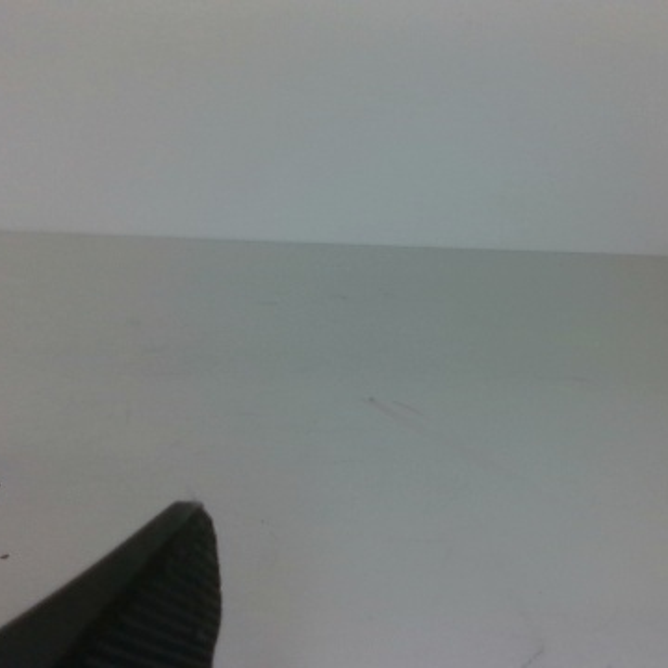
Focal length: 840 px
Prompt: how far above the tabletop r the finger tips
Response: approx. 17.3 centimetres

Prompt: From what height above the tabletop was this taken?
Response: approx. 25.6 centimetres

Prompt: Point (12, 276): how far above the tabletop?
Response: approx. 0.0 centimetres

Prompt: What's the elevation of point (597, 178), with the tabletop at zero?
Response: approx. 6.2 centimetres

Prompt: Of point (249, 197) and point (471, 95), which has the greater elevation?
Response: point (471, 95)

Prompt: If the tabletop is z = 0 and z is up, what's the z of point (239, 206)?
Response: approx. 2.6 centimetres

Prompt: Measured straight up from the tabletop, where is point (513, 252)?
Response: approx. 0.0 centimetres

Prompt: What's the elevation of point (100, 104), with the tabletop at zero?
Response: approx. 9.8 centimetres

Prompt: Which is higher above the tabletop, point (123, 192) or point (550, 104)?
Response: point (550, 104)

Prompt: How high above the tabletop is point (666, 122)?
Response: approx. 10.7 centimetres

